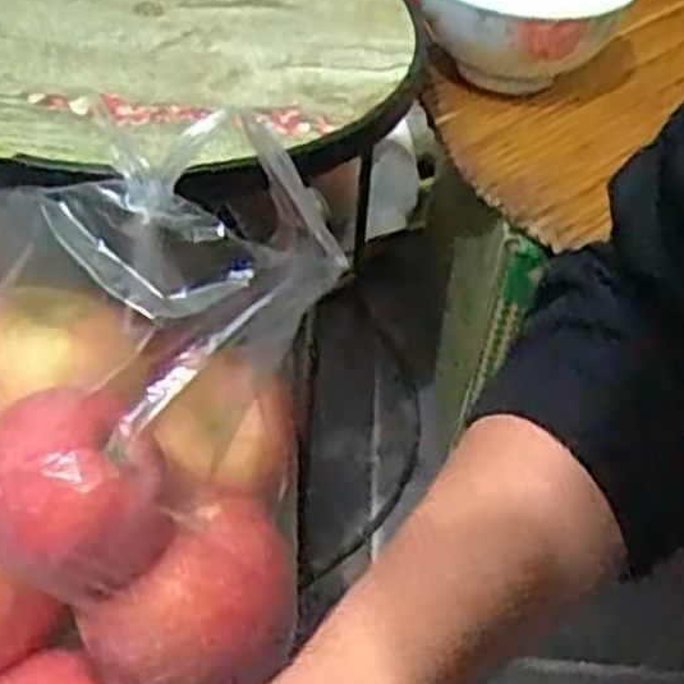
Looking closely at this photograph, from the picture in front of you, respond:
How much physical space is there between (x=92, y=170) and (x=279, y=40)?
0.146 metres

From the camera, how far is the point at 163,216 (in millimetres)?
385

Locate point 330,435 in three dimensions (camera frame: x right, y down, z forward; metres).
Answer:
(-0.008, 0.065, 0.707)

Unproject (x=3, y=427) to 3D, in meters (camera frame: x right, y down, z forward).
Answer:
(-0.136, 0.034, 0.403)

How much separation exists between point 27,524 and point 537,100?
0.369 m

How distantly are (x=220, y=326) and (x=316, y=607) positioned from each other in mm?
267

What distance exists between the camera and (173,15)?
0.505 meters

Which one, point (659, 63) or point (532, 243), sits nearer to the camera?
point (532, 243)

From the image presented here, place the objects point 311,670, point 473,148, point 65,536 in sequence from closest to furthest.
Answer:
1. point 311,670
2. point 65,536
3. point 473,148

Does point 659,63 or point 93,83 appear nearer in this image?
point 93,83

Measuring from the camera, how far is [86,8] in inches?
19.59

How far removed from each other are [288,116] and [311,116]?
1.0 centimetres

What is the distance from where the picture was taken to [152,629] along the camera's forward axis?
410 mm

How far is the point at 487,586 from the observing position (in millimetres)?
280

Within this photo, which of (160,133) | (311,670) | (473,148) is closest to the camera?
(311,670)

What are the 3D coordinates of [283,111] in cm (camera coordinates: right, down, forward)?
(-2.6, -10.2, 45.1)

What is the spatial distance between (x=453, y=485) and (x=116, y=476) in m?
0.146

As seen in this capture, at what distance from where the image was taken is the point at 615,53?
61.0cm

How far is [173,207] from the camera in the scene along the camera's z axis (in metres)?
0.386

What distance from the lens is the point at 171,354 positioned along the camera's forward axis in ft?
1.274

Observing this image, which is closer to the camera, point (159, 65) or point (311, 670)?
point (311, 670)

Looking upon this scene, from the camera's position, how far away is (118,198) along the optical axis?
387 millimetres

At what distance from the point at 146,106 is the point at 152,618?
0.218 meters
